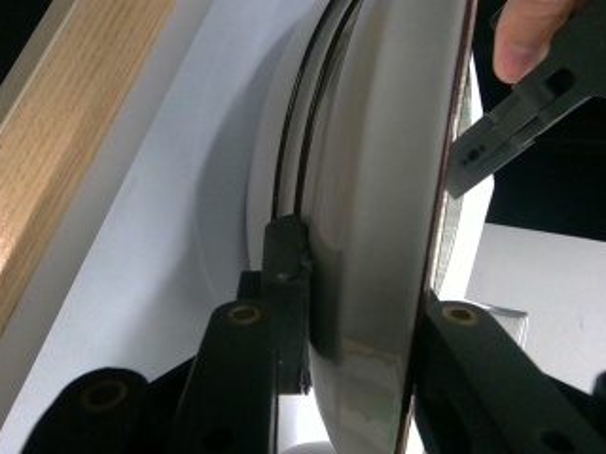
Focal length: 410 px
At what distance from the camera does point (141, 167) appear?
About 113 mm.
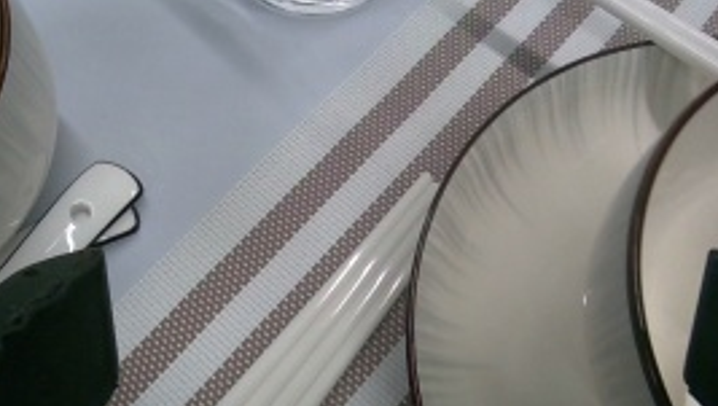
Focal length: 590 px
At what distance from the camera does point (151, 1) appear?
About 218 mm.
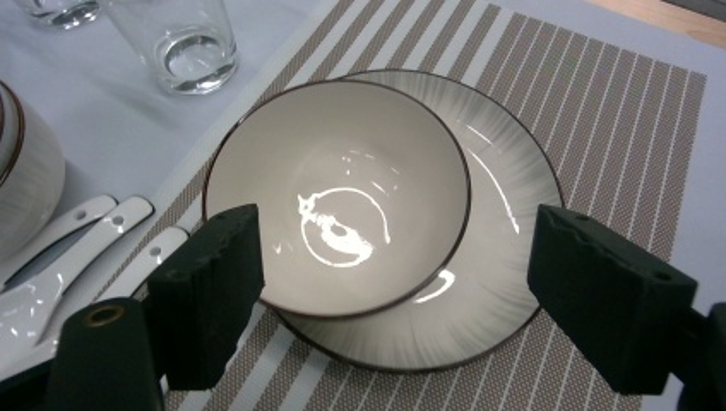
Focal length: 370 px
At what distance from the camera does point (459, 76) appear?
About 281 mm.
